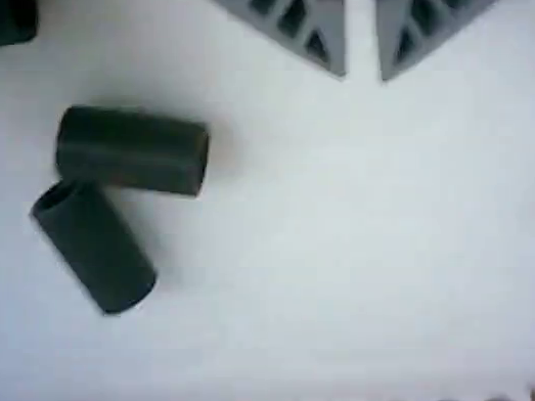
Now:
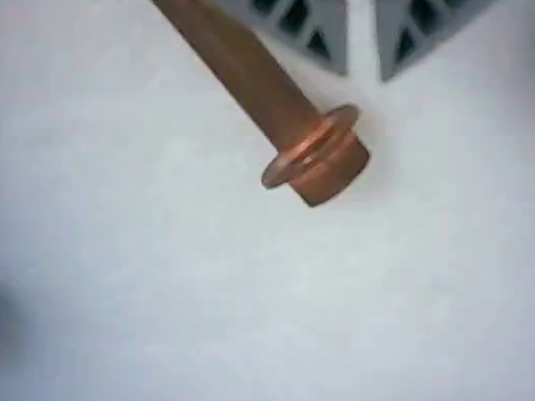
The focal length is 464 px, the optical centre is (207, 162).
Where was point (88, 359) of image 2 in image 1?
out of view
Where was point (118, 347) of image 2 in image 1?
out of view
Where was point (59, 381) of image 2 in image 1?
out of view
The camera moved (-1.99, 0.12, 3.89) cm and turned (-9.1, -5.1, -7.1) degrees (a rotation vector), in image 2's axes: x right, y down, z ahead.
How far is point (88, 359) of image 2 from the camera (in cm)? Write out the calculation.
In image 1: out of view, so can't triangulate
Depth ≈ 18.6 cm
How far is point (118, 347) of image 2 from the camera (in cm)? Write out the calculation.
In image 1: out of view, so can't triangulate
Depth ≈ 18.8 cm
